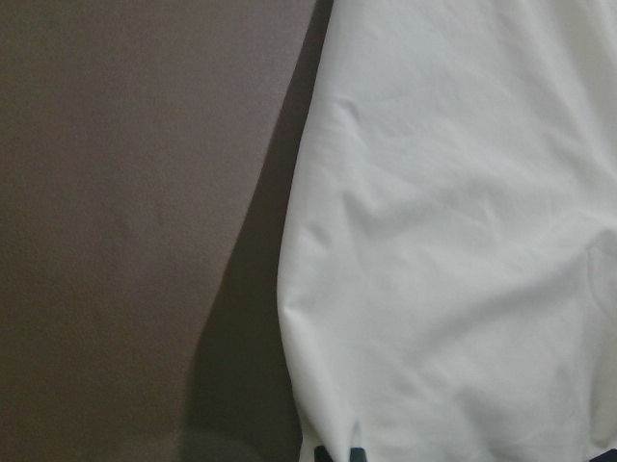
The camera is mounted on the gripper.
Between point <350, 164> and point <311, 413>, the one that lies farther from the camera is point <350, 164>.
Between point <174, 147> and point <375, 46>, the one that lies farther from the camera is point <375, 46>.
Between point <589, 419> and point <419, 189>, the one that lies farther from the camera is point <589, 419>.
